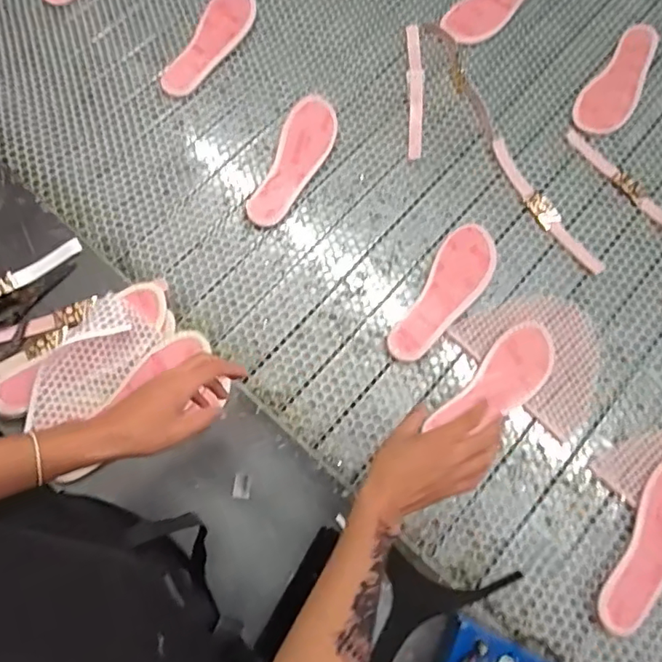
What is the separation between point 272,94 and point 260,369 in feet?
1.503

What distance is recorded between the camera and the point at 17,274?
729 millimetres

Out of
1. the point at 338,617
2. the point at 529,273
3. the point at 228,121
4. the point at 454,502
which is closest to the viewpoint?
the point at 338,617

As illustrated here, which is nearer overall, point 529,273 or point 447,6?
point 529,273

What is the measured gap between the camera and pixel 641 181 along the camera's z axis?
80.2 centimetres

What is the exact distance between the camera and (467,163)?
2.684ft

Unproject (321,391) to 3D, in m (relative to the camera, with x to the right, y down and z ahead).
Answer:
(-0.012, 0.081, 0.718)

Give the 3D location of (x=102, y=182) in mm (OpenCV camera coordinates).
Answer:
(-346, -224, 803)

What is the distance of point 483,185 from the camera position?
806 millimetres

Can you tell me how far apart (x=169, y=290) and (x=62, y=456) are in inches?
13.19

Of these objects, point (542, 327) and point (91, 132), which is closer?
point (542, 327)

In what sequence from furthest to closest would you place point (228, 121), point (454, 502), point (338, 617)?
1. point (228, 121)
2. point (454, 502)
3. point (338, 617)

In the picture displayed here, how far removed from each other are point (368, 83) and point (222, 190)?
11.81 inches

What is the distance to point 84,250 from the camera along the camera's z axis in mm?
755

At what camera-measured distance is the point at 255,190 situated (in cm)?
80.5

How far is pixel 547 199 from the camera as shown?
79.4 cm

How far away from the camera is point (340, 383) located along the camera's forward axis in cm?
71.9

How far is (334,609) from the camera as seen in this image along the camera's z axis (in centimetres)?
42.3

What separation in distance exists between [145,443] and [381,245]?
447mm

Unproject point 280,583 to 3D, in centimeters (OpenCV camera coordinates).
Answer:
(-5.8, 29.0, 61.6)

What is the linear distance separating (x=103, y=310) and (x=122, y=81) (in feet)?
1.360

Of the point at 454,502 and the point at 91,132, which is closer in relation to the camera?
the point at 454,502

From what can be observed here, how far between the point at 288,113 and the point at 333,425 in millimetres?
499
